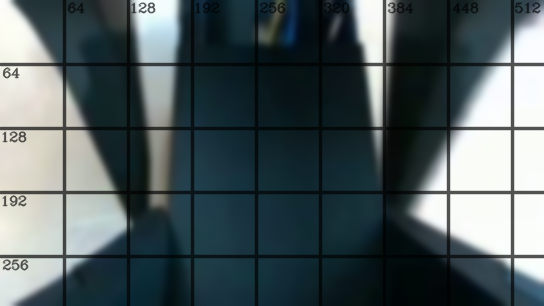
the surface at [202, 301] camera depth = 4 inches.
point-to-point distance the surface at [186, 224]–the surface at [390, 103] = 3 inches.
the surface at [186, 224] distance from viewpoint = 4 inches.
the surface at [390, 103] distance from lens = 5 inches.
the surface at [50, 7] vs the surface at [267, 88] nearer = The surface at [50, 7].
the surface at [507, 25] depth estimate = 4 inches.
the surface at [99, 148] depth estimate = 4 inches.
